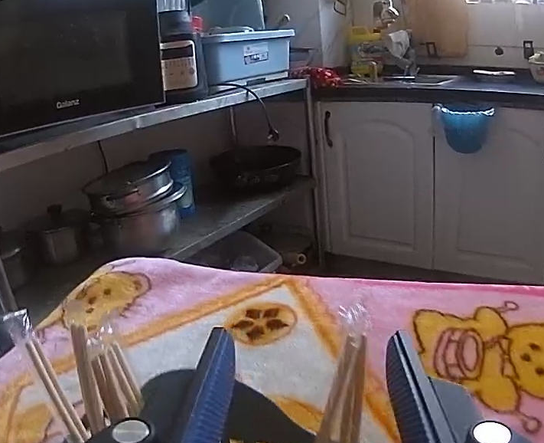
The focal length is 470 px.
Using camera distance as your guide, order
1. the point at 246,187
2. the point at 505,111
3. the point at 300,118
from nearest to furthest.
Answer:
the point at 505,111
the point at 246,187
the point at 300,118

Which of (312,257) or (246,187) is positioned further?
(312,257)

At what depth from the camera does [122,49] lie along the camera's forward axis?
0.85 meters

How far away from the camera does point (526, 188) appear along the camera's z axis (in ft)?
4.25

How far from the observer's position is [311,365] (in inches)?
18.82

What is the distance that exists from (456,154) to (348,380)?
1318 millimetres

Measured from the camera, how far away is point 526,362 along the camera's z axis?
0.42 meters

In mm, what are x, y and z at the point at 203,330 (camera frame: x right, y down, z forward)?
(-86, 134, 566)

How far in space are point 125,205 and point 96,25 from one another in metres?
0.42

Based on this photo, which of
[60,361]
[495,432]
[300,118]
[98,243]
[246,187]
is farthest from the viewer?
[300,118]

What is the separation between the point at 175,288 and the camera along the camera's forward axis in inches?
26.58

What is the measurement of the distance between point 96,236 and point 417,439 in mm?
1178

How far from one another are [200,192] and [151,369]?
1.07m

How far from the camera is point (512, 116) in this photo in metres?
1.25

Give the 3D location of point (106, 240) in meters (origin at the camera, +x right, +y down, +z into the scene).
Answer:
(-0.411, 0.045, 1.117)

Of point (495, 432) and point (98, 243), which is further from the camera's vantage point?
point (98, 243)

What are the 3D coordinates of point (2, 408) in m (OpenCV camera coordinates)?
(-0.309, 0.207, 0.438)

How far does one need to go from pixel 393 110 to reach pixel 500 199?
17.67 inches

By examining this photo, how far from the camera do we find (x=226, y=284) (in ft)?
2.21

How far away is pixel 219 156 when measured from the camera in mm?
1687

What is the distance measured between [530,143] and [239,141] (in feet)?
3.59

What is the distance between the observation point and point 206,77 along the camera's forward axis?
1251 millimetres

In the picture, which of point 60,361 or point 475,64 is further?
point 475,64
